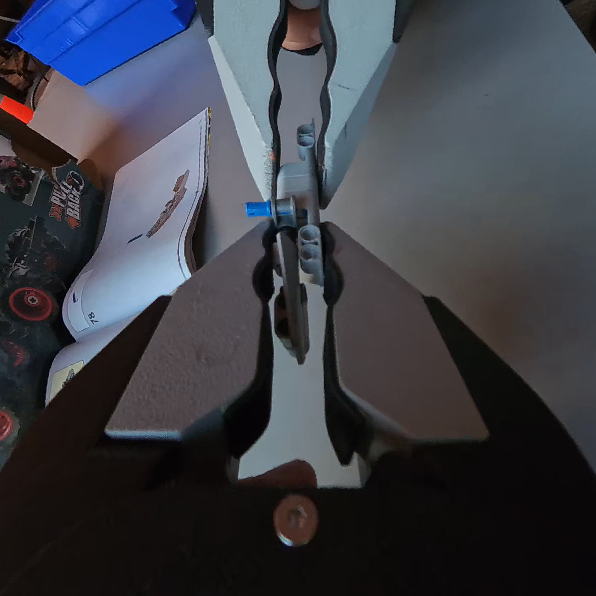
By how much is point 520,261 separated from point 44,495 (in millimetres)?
161

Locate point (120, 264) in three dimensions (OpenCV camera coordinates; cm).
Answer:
(-13.1, -2.7, 27.6)

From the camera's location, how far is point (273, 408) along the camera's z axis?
18.7cm

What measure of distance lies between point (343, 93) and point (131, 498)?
5.19 inches

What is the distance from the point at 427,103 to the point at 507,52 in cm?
4.5

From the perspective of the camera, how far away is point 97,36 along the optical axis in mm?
462

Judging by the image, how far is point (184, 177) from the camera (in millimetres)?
306

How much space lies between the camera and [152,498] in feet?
0.182

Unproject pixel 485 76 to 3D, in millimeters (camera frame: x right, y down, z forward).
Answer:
(99, -118, 184)

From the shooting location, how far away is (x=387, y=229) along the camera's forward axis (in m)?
0.186

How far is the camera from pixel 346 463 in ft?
0.514

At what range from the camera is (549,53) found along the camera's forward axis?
0.557ft

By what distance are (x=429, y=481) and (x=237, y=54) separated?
0.140 metres

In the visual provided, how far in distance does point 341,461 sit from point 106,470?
4.14 inches

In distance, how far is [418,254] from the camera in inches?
6.79

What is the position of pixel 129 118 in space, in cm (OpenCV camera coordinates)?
(-19.8, -21.5, 42.1)

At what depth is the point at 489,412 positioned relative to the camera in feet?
0.229
